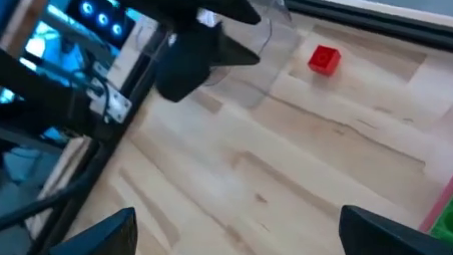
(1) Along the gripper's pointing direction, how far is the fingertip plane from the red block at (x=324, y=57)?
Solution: Still 38.3 cm.
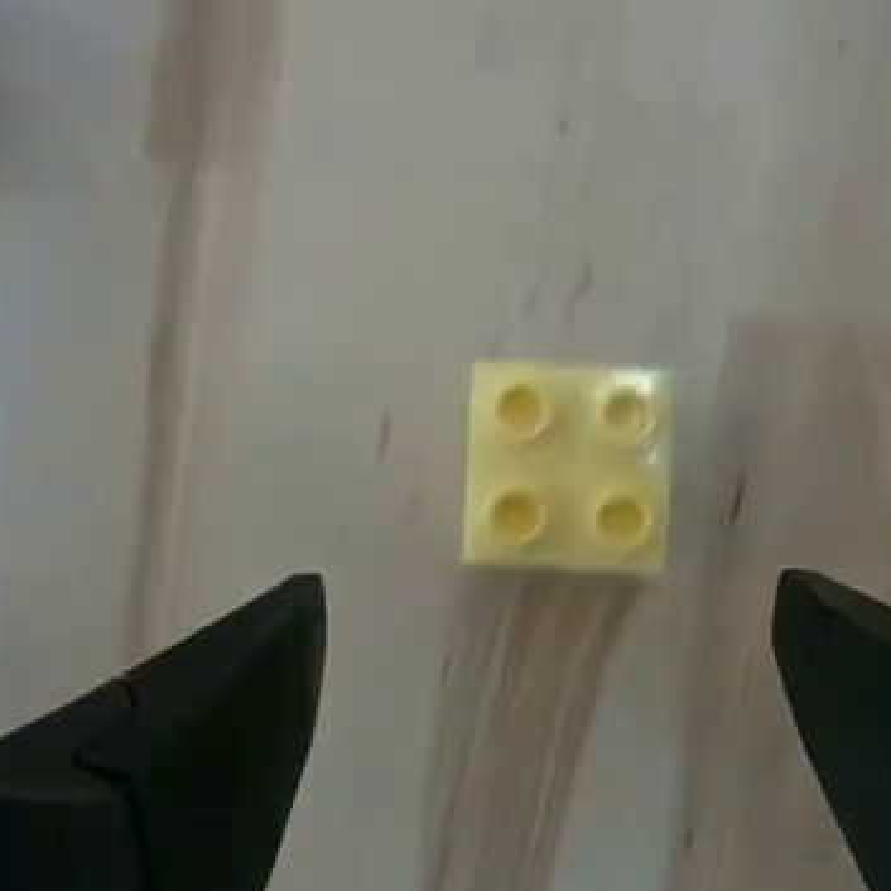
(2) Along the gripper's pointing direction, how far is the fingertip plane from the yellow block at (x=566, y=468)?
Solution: Still 2.3 cm.
